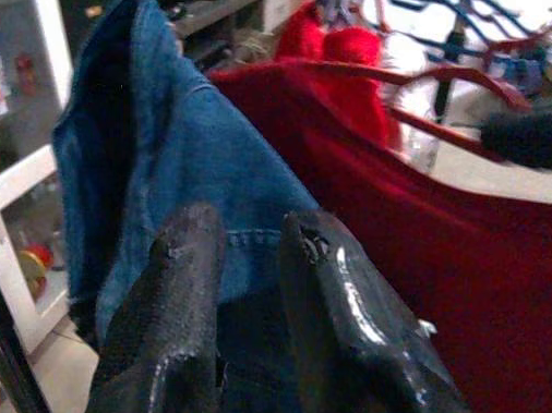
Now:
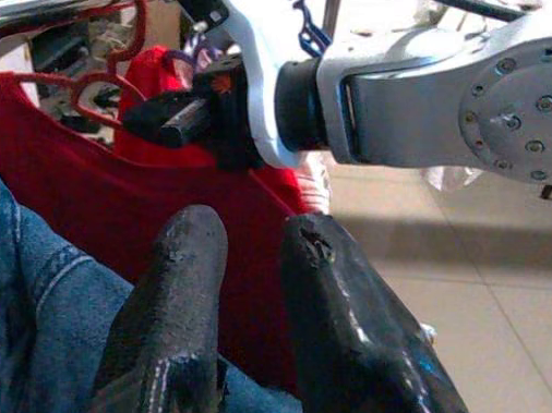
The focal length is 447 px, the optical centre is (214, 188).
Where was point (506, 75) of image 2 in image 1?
out of view
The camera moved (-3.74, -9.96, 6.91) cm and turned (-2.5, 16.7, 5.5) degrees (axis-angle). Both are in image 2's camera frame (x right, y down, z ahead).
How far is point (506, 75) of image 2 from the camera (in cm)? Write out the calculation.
In image 1: out of view, so can't triangulate
Depth by eye ≈ 15.8 cm
